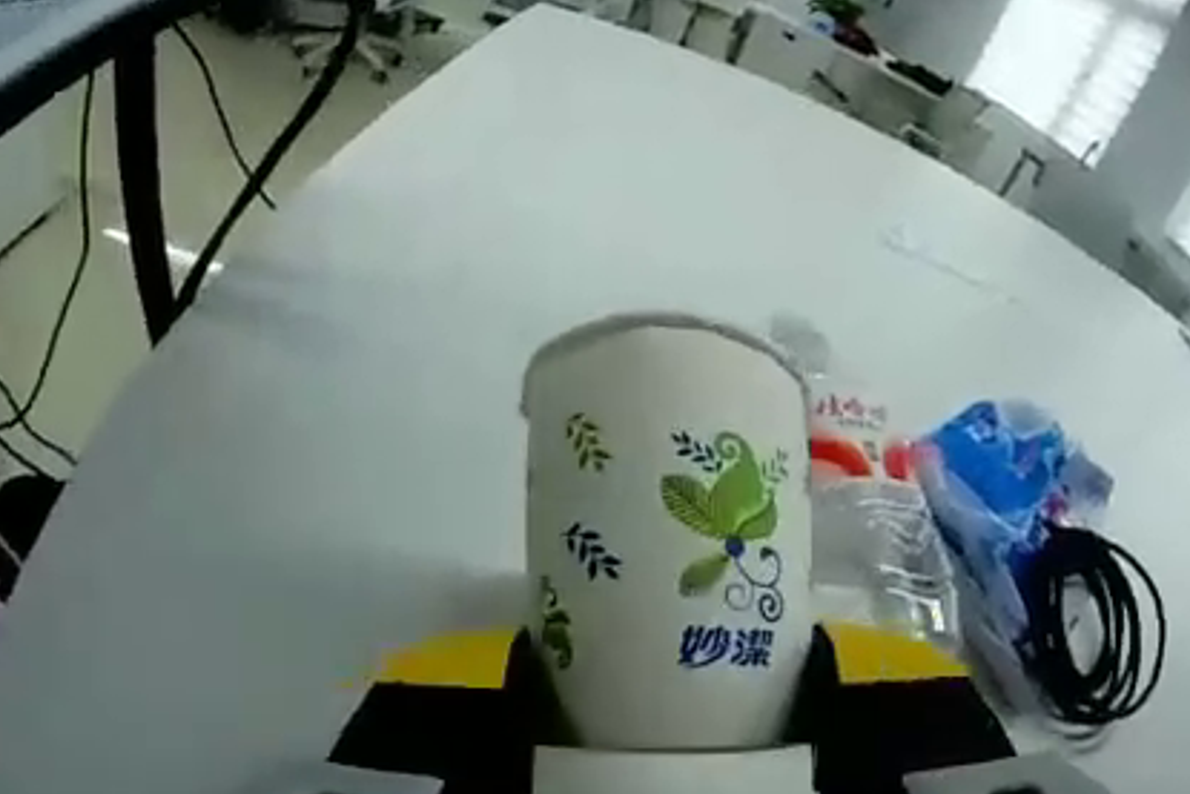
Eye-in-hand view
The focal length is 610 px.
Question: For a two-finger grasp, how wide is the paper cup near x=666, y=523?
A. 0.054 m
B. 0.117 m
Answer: A

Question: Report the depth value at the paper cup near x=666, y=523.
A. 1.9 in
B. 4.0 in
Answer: B

